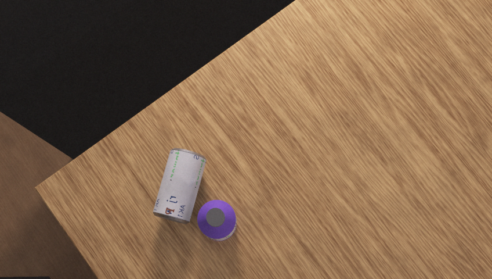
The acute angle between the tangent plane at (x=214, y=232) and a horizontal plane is 53°.
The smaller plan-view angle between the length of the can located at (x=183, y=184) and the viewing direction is 16°.
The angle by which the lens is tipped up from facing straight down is 11°.
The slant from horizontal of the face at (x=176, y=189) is 1°.
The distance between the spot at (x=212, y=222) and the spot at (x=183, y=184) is 0.11 m.
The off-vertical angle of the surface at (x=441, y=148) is 90°.
